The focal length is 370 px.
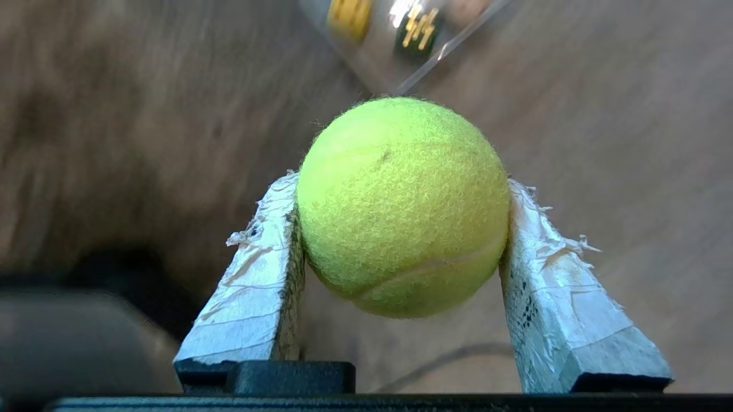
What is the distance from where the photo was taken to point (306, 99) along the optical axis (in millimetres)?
550

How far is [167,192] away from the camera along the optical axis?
554 mm

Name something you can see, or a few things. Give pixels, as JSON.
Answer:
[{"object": "tennis ball", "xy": [402, 206]}]

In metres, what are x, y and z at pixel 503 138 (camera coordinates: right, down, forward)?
(0.208, -0.107, 0.561)

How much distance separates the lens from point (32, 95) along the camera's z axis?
54.1 centimetres

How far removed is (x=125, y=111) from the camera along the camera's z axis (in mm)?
545

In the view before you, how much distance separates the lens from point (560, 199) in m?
0.568

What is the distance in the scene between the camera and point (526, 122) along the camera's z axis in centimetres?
56.0

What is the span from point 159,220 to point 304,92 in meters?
0.293

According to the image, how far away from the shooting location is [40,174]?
1.798ft

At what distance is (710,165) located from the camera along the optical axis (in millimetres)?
572

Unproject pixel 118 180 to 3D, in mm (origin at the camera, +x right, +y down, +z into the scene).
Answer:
(-376, -42, 552)

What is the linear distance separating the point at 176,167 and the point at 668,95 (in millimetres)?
767

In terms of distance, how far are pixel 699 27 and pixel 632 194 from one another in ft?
0.904

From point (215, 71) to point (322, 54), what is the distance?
0.161 meters
